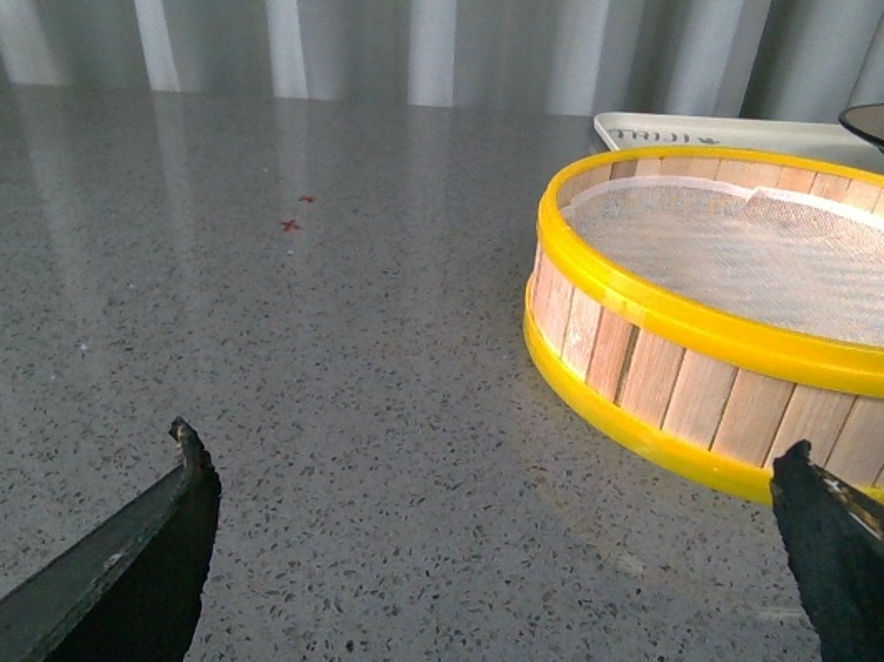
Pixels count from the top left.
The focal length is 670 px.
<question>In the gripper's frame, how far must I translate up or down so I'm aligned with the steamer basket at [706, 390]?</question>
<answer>down 5.9 cm</answer>
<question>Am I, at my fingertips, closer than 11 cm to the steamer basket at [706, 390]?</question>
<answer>no</answer>
